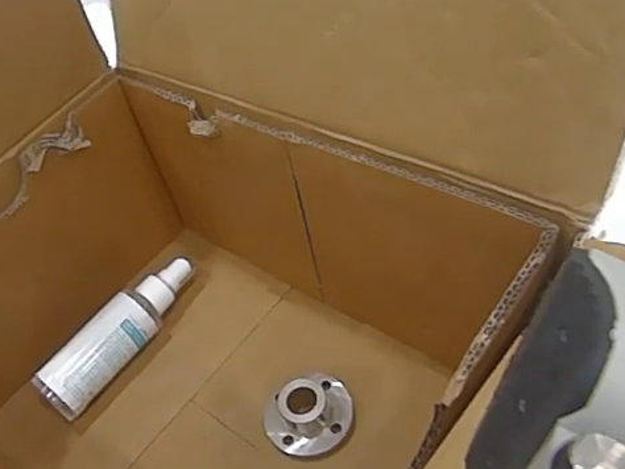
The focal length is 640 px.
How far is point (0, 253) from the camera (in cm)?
40.5
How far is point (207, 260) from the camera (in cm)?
49.7
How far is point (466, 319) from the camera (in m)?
0.34
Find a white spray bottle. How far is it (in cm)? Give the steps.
Location: (112, 349)
Edges: (50, 402), (191, 262)
Size in the image = sqrt((191 - 50)^2 + (402 - 262)^2) = 199 px
True size ≈ 13.8 cm
Distance = focal length * true size / size in the image = 640 * 13.8 / 199 = 44.4 cm
